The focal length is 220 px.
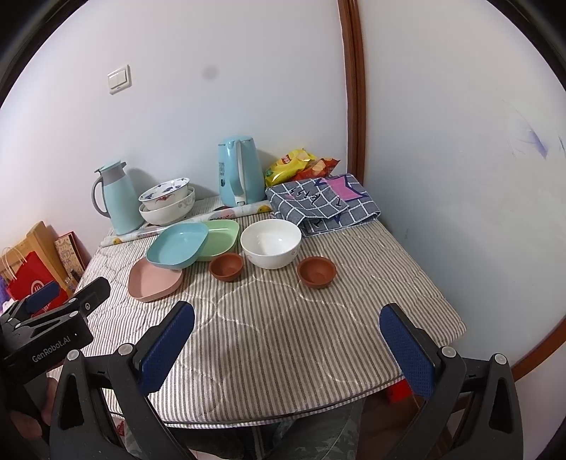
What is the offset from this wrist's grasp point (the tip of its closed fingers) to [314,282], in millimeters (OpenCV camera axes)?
(49, 40, 270)

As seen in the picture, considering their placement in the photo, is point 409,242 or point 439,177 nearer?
point 439,177

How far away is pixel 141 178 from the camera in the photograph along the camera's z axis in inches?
25.03

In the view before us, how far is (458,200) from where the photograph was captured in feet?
1.230

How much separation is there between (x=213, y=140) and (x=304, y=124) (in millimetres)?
318

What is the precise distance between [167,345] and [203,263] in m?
0.412

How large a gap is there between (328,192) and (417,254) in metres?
0.324

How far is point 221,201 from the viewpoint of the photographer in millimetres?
667

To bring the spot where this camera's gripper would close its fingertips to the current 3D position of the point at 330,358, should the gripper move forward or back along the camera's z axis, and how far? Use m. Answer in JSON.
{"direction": "forward", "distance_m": 0.156}

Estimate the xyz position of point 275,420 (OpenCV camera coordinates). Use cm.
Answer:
(-1.7, 24.9, 22.9)

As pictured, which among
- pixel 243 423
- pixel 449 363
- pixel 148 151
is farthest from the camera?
pixel 148 151

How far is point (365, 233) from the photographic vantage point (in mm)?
518

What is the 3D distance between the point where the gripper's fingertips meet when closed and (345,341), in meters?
0.230

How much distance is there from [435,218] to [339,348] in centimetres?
41.0

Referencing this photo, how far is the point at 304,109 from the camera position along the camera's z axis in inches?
25.68

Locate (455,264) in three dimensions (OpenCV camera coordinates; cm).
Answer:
(40.9, 5.6, 41.5)

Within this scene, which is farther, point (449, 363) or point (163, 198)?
point (163, 198)

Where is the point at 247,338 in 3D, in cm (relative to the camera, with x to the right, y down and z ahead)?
(-6.4, 15.3, 31.9)

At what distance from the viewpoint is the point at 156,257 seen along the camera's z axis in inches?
17.04

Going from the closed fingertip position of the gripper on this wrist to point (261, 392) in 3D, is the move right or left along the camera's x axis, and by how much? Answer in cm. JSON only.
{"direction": "left", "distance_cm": 3.7}

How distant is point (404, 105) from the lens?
449 mm

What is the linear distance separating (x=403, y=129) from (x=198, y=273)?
2.123 ft

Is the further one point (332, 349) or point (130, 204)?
point (130, 204)

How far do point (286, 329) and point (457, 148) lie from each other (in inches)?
19.89

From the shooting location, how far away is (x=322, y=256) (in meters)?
0.461

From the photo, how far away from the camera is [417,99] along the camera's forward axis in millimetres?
391

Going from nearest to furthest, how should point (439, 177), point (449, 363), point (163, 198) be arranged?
point (449, 363) < point (439, 177) < point (163, 198)
